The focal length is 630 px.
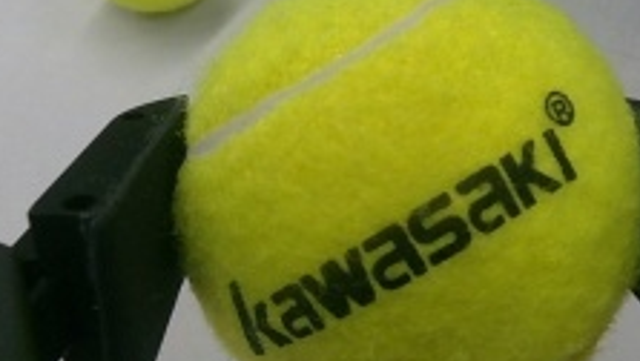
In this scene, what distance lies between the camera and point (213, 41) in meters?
0.300

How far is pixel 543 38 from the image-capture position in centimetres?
6.3

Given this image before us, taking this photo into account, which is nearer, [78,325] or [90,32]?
[78,325]

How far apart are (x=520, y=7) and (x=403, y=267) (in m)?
0.031

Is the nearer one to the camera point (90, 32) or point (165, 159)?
point (165, 159)

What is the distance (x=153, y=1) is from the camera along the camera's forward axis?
29.1cm

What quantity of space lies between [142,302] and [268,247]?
2.5 cm

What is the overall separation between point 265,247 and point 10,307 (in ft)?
0.088

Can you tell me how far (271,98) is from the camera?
0.063 m

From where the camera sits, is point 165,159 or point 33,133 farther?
point 33,133

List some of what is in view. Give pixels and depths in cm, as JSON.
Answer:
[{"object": "fuzzy yellow tennis ball", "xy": [411, 196], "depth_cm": 5.7}]

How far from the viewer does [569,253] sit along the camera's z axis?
60 millimetres

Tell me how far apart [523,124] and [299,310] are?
0.092 feet

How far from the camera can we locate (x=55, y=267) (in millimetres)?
71

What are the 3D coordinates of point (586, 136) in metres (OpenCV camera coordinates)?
(0.027, -0.004, 0.061)

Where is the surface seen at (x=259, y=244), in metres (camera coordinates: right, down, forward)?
(-0.006, 0.006, 0.062)

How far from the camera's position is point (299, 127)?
0.060m

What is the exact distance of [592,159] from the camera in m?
0.060
